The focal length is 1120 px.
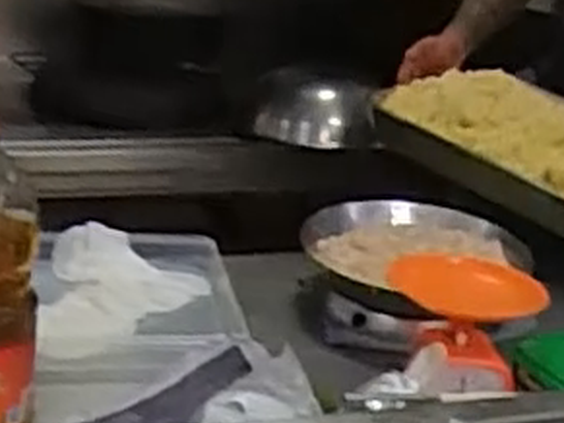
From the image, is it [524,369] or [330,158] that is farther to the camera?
[330,158]

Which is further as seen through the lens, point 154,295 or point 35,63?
point 35,63

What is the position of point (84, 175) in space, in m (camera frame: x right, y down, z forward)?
(-0.427, -0.078, 2.426)

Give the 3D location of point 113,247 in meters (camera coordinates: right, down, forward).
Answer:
(-0.236, 0.050, 1.574)

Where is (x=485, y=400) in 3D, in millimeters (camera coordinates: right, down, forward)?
(177, 164, 975)

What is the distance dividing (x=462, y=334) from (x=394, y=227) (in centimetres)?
47.1

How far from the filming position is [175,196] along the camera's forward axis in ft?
7.738

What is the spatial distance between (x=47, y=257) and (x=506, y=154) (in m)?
0.703

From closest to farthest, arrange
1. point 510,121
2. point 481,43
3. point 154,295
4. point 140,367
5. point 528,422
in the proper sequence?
point 528,422 < point 140,367 < point 154,295 < point 510,121 < point 481,43

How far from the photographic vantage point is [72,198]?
247.8 cm

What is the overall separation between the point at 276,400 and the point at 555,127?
2.764 feet

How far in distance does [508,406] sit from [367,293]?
47.0 cm

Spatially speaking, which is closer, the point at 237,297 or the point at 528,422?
the point at 528,422

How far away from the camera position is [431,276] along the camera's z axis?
120.9cm

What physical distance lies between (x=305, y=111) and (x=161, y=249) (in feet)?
3.207

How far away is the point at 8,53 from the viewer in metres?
2.872

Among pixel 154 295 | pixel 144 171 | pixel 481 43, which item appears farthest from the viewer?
pixel 144 171

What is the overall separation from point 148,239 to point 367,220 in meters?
0.325

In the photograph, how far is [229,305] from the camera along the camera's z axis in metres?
1.493

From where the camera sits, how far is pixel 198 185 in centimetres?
237.0

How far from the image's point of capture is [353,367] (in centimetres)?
134.0

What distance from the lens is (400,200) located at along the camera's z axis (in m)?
1.629

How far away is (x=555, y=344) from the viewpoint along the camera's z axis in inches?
46.37
